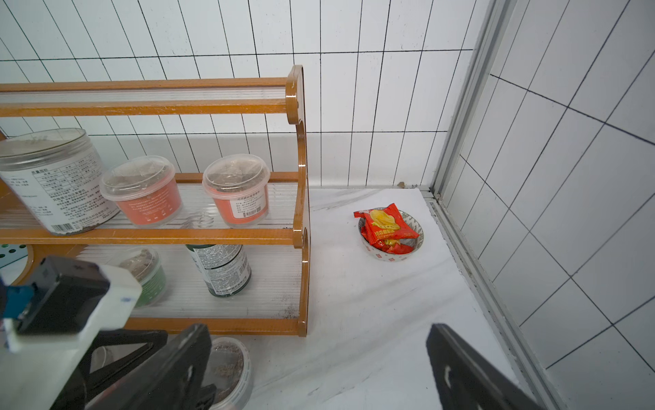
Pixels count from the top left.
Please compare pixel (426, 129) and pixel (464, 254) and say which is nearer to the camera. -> pixel (464, 254)
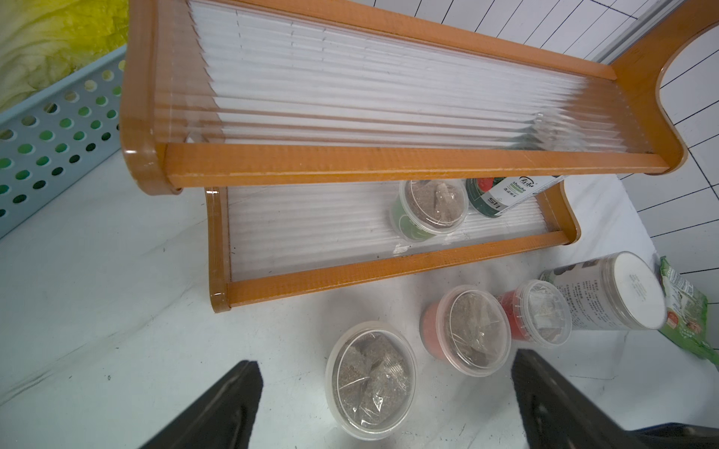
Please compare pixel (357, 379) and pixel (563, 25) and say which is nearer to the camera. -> pixel (357, 379)
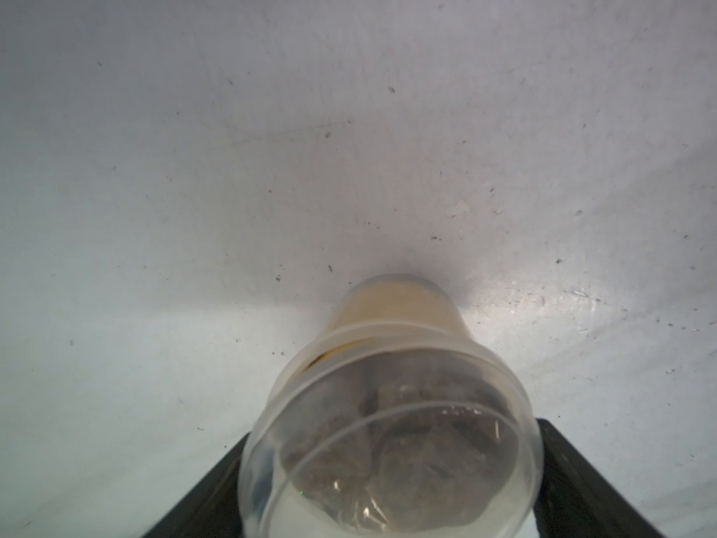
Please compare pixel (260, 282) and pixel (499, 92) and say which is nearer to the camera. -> pixel (499, 92)
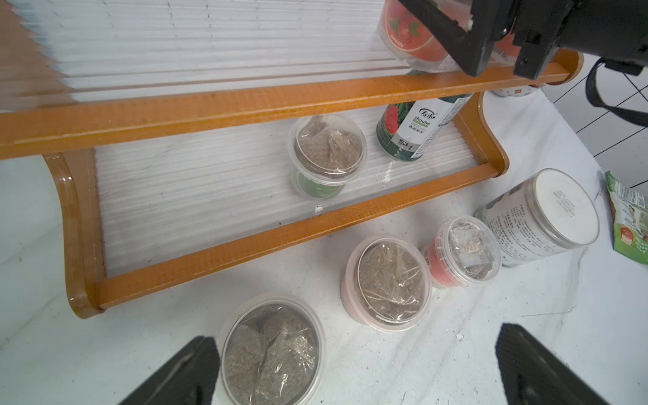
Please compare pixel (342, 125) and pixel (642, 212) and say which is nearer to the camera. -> pixel (342, 125)
